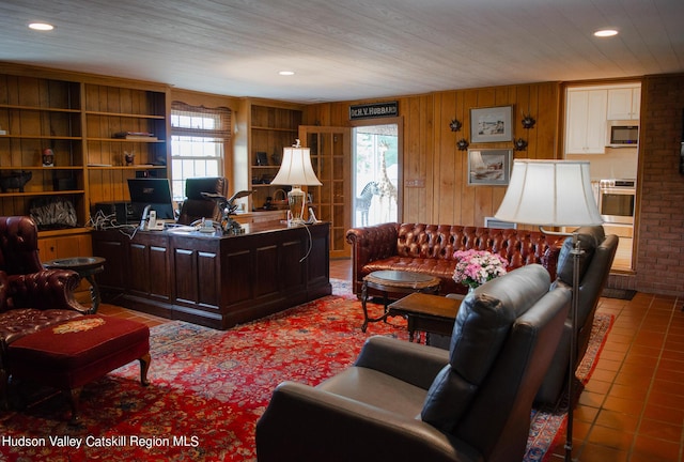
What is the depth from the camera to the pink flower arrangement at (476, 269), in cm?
347.7
